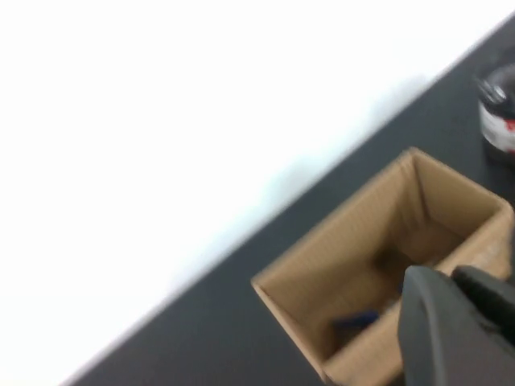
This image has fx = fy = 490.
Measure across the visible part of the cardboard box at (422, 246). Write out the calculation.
True span ≈ 19.6 cm
Edge pixels: (300, 350), (489, 191)
Span in the image = √((489 - 300)² + (350 - 191)²) = 247 px
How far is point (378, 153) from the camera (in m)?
0.615
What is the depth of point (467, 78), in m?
0.616
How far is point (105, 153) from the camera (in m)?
0.477
